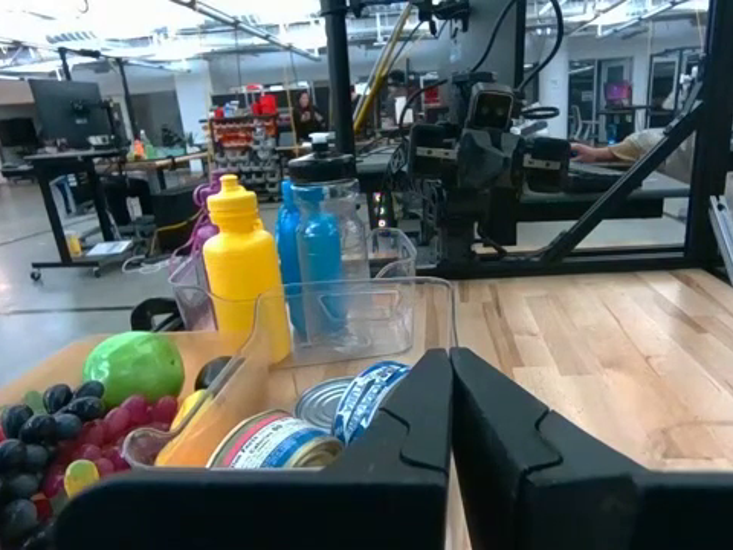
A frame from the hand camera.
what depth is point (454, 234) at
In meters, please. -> about 0.743 m
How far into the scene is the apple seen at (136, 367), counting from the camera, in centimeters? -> about 42.3 cm
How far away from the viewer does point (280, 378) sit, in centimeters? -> about 51.1 cm
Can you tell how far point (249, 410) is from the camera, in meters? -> about 0.429 m
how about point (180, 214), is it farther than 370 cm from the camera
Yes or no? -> yes
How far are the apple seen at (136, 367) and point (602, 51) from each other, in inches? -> about 205.8 in
